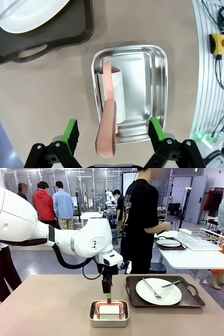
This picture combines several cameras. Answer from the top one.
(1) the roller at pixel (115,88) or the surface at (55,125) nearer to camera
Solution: the roller at pixel (115,88)
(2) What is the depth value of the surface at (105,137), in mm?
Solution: around 115 mm
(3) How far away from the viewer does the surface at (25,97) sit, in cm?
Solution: around 27.1 cm
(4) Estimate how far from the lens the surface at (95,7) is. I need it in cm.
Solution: around 22.3 cm
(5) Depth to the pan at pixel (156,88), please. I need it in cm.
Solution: around 25.4 cm
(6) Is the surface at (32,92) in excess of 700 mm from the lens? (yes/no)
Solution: no
